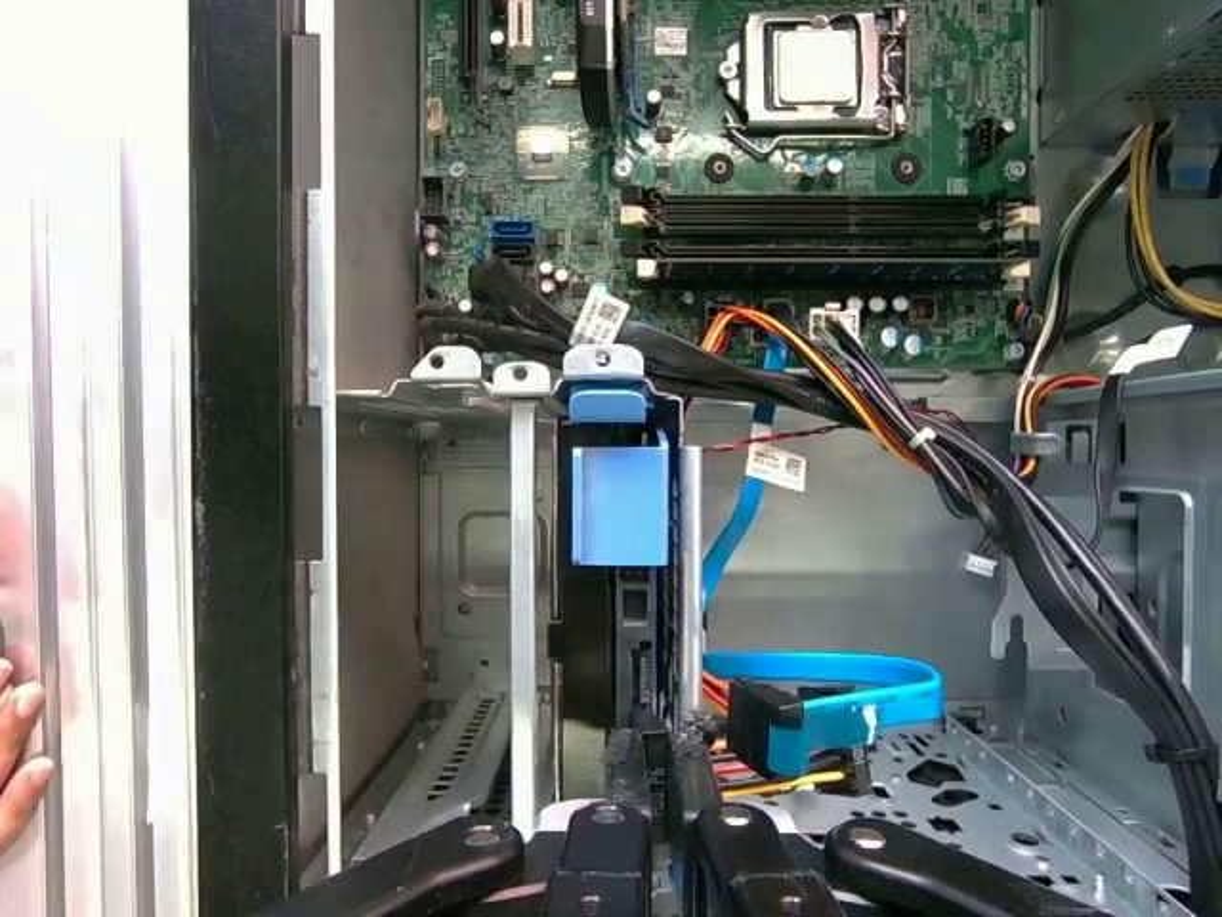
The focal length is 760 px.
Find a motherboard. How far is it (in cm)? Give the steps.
Position in the image: (812, 157)
Edges: (422, 185), (1032, 185)
Size in the image = 1032 - 422 = 610 px
Actual size: about 24.2 cm
Distance = focal length * actual size / size in the image = 760 * 24.2 / 610 = 30.2 cm
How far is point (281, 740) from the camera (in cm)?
15.0
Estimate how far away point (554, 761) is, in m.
0.17
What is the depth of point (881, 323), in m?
0.30
